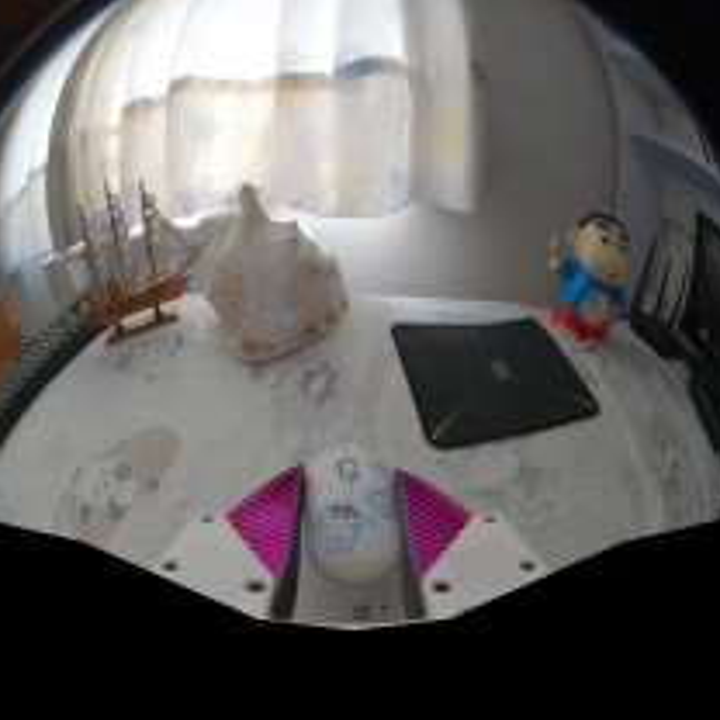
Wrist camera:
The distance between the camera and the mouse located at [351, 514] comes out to 11.7 cm.
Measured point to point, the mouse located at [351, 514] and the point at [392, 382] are 21.4 cm apart.
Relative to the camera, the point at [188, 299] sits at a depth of 45.8 cm.
